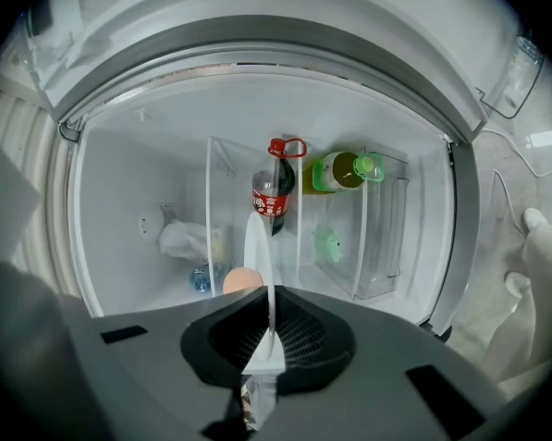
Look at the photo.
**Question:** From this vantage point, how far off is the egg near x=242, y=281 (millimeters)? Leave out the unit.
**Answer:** 134

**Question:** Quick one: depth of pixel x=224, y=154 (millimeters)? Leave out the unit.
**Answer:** 365

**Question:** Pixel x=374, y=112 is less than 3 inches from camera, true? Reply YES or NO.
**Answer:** NO.

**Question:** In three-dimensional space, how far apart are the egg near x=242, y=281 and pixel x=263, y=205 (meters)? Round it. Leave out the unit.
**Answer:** 0.24

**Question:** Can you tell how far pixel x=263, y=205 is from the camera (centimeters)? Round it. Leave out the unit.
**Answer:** 35

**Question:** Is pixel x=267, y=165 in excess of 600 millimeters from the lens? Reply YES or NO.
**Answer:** NO.

